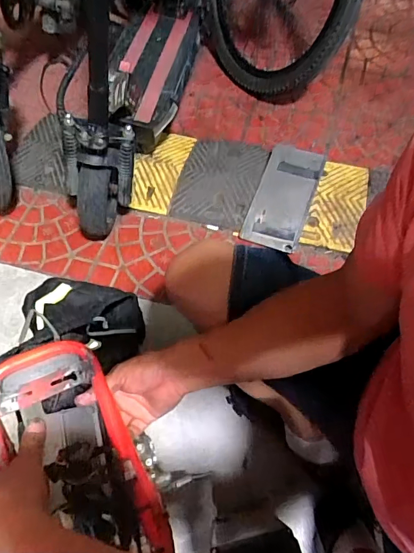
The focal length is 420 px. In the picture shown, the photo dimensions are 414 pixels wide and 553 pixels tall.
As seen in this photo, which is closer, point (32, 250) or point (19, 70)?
point (32, 250)

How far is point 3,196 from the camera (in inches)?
38.49

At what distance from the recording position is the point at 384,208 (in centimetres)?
36.3

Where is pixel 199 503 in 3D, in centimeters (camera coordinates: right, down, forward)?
(-1.4, 42.7, 80.1)

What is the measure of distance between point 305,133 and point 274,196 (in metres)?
0.333

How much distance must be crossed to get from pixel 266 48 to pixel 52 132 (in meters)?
0.788

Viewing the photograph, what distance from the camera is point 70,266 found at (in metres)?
1.052

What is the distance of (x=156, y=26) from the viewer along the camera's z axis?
122.2cm

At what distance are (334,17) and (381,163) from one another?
1.338 feet

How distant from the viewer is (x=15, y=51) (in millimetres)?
1407

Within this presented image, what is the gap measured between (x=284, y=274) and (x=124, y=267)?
0.527 m

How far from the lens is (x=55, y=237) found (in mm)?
1103

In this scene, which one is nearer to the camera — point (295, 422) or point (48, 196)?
point (295, 422)

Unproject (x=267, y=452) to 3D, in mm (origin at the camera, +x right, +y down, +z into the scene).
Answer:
(121, 352, 852)

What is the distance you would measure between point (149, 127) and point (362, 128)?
72.7 cm

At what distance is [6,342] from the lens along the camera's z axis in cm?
97.9

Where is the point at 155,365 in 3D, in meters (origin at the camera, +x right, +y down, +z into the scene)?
(-0.067, 0.115, 0.550)

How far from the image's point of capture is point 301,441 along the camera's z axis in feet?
2.346

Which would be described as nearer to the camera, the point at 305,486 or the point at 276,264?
the point at 276,264

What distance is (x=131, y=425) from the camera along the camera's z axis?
1.952ft

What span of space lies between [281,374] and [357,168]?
84.4 centimetres

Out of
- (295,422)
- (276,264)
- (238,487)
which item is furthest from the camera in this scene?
(238,487)

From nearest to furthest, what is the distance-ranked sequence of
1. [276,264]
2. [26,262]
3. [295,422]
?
[276,264] < [295,422] < [26,262]
